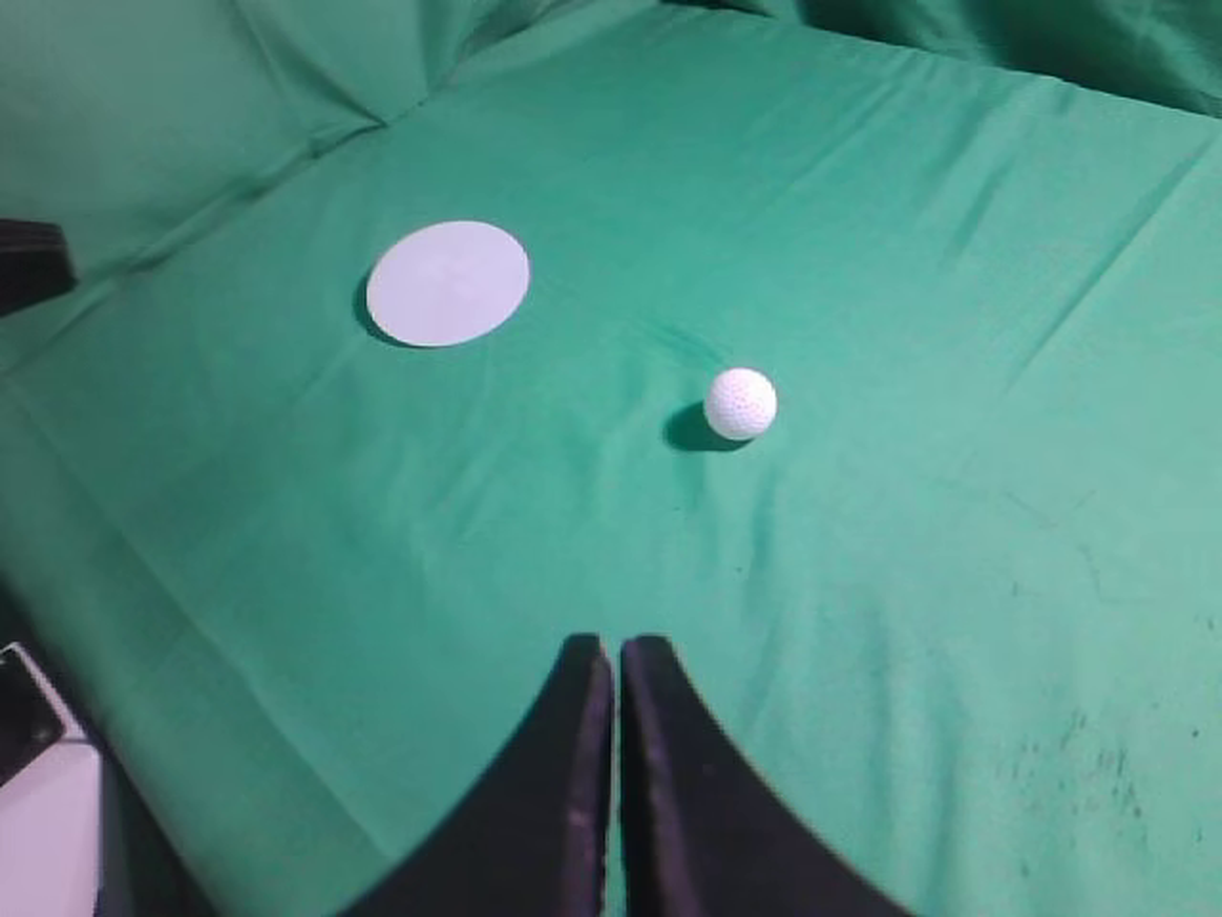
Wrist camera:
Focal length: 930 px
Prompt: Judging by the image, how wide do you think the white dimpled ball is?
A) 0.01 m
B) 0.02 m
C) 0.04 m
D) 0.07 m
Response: C) 0.04 m

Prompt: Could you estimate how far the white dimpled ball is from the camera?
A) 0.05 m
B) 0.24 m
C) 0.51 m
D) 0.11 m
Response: C) 0.51 m

